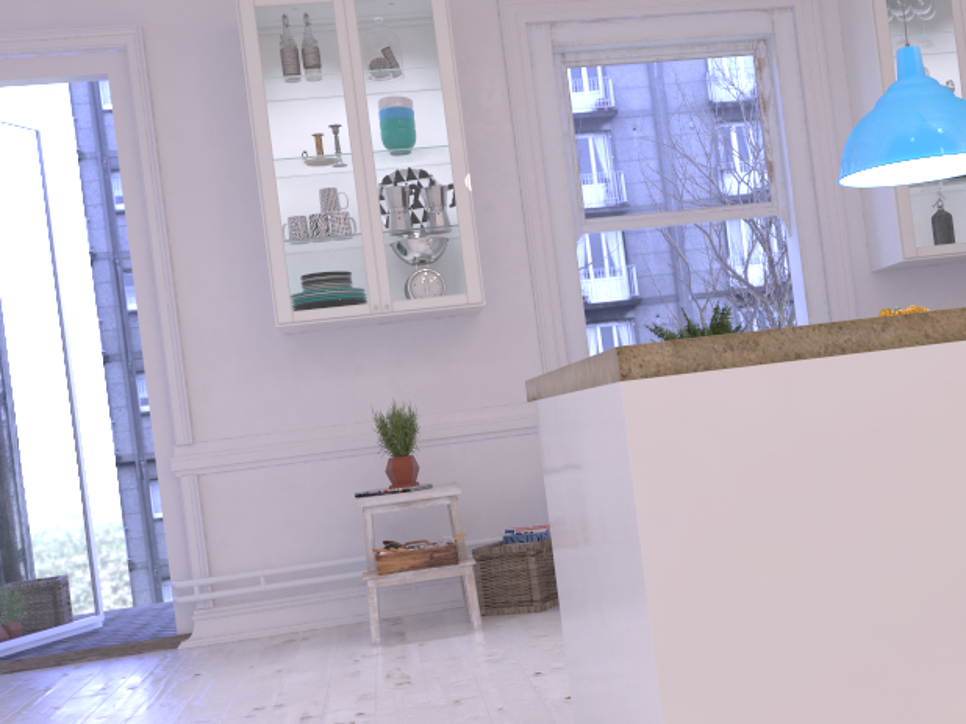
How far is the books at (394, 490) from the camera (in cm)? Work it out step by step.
Opposite edges: (354, 496), (433, 485)
True size: about 31.2 cm
Size in pixels = sqrt((433 - 354)^2 + (496 - 485)^2) = 80 px
Focal length: about 1390 px
Depth = focal length * true size / size in pixels = 1390 * 31.2 / 80 = 542.1 cm
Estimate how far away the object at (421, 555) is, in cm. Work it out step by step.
Opposite edges: (375, 559), (457, 548)
True size: about 31.3 cm
Size in pixels = sqrt((457 - 375)^2 + (559 - 548)^2) = 83 px
Depth = focal length * true size / size in pixels = 1390 * 31.3 / 83 = 524.2 cm
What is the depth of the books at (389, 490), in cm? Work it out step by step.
Opposite edges: (354, 495), (433, 485)
True size: about 31.2 cm
Size in pixels = sqrt((433 - 354)^2 + (495 - 485)^2) = 80 px
Depth = focal length * true size / size in pixels = 1390 * 31.2 / 80 = 542.1 cm
